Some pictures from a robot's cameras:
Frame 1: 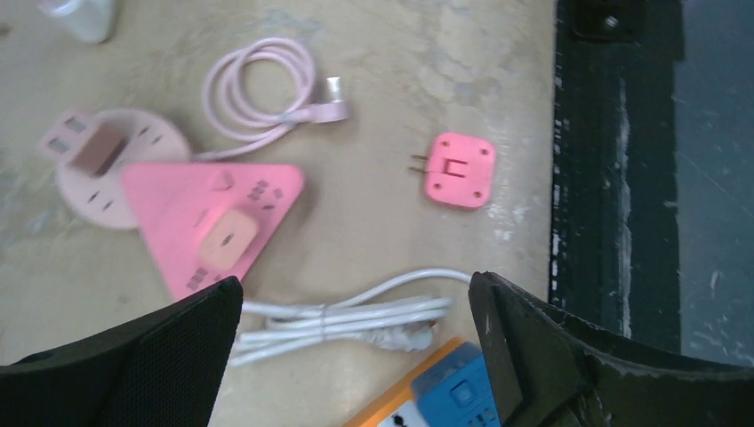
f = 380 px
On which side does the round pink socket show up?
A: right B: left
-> B: left
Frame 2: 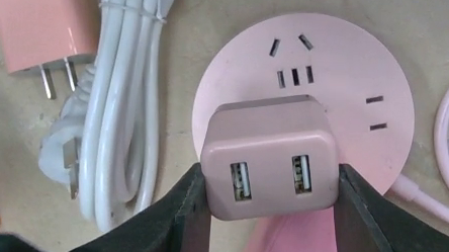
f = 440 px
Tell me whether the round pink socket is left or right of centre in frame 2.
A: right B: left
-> A: right
